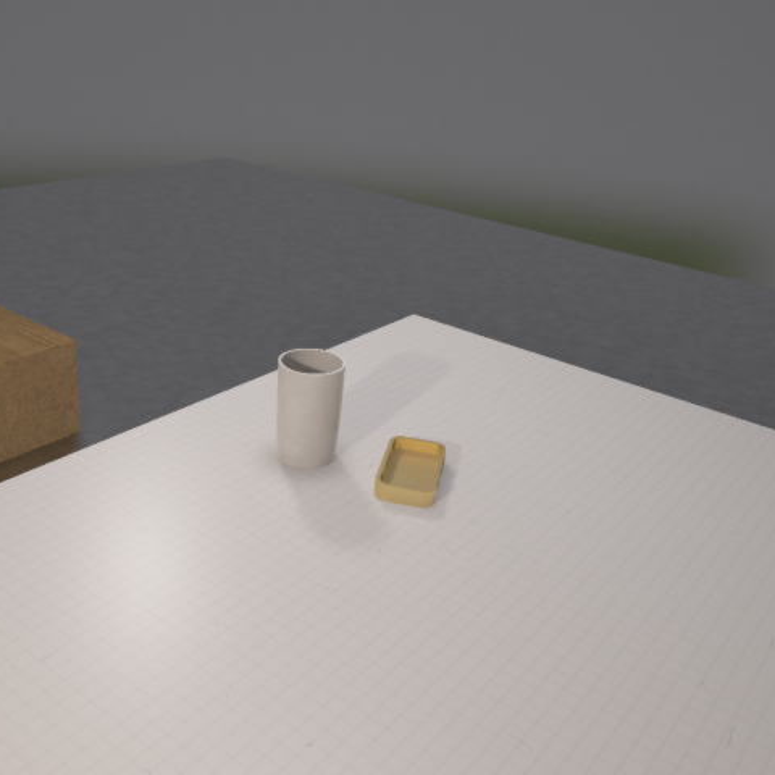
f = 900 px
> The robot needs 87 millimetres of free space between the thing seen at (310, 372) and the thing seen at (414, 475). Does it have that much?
no
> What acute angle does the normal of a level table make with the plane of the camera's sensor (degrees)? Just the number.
24
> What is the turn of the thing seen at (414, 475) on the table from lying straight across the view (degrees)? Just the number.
80
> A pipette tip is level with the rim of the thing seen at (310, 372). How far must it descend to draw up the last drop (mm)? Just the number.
96
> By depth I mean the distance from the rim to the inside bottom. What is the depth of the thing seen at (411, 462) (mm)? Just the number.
12
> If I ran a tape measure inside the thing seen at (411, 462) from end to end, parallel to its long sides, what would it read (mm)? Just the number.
93
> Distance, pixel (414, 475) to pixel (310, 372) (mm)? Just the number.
142
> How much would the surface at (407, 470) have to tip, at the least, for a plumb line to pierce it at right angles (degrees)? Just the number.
0
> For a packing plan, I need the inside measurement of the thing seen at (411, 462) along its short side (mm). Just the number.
47
